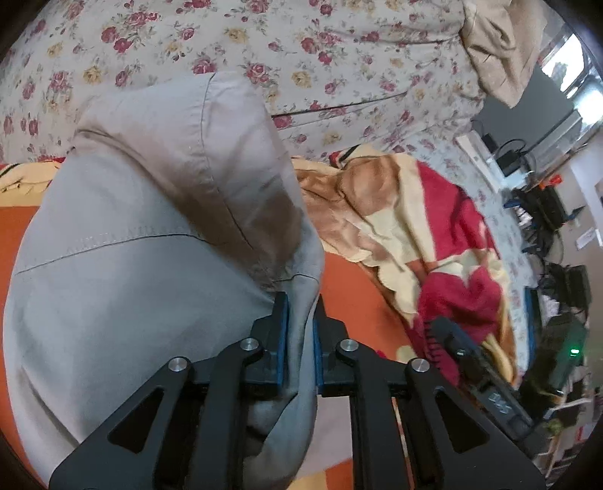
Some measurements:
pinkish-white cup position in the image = Pinkish-white cup not found.
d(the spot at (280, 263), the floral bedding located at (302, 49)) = 11.1 inches.
